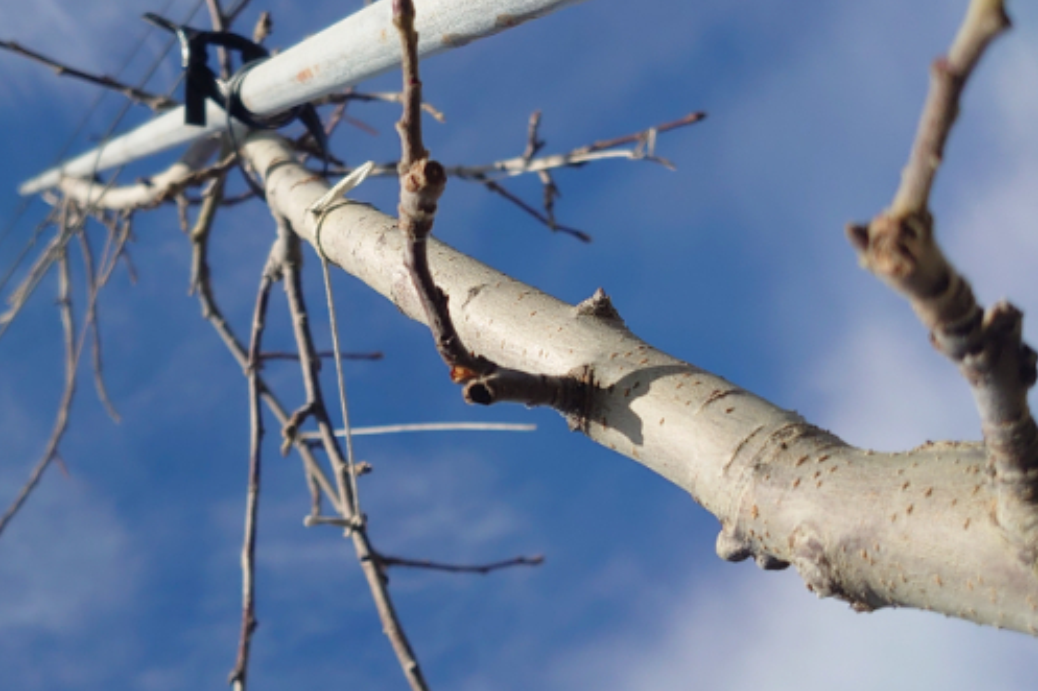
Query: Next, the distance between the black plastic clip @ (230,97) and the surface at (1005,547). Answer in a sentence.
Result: From the black plastic clip @ (230,97) to the surface at (1005,547) it is 44 cm.
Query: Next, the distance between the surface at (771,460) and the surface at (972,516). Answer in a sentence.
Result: From the surface at (771,460) to the surface at (972,516) it is 5 cm.
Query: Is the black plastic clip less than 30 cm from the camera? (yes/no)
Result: no
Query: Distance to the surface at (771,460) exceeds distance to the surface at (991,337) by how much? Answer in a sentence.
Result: The camera's distance to the surface at (771,460) is greater than its distance to the surface at (991,337) by 6 cm.
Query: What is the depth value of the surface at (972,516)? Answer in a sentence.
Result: The camera's distance to the surface at (972,516) comes out to 23 cm.
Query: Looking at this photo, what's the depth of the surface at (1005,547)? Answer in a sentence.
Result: From the viewpoint of this photo, the surface at (1005,547) is 23 cm away.
